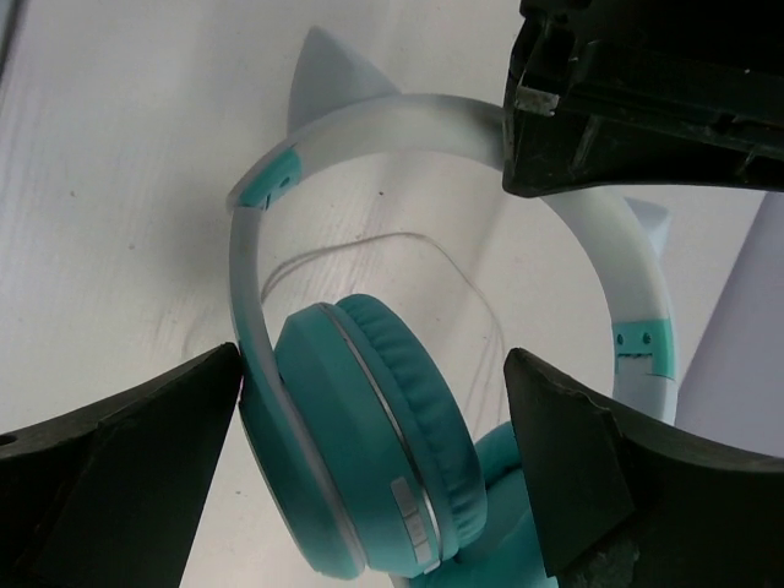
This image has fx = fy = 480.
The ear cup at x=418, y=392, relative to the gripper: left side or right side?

Right.

